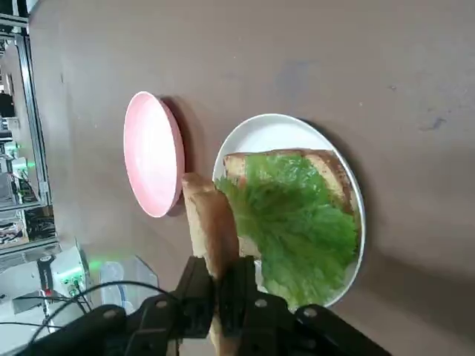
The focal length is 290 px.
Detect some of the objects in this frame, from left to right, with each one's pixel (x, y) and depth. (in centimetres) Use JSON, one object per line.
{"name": "clear plastic container", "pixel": [130, 297], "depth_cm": 52.7}
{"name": "pink bowl", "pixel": [154, 151], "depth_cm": 48.7}
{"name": "white plate", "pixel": [261, 133], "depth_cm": 28.2}
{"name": "green lettuce leaf", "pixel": [306, 244], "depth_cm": 21.9}
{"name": "toasted bread slice", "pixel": [326, 162], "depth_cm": 21.2}

